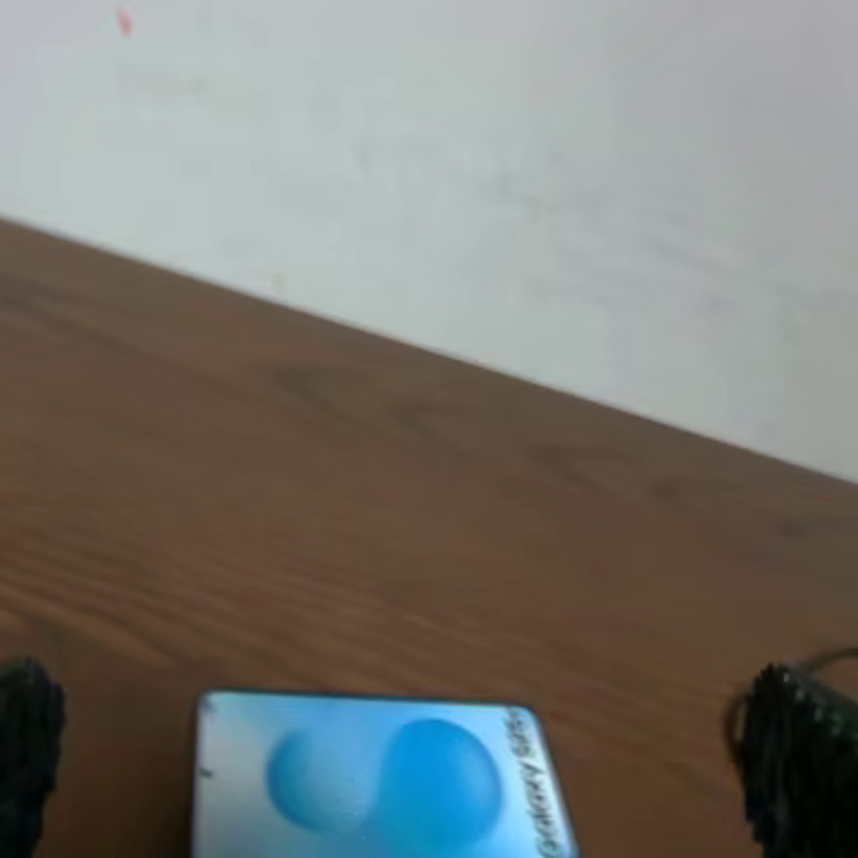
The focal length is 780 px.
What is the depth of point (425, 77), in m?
0.52
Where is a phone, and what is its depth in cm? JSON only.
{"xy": [337, 775], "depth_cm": 31.4}
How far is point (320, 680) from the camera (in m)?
0.35
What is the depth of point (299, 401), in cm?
52.2
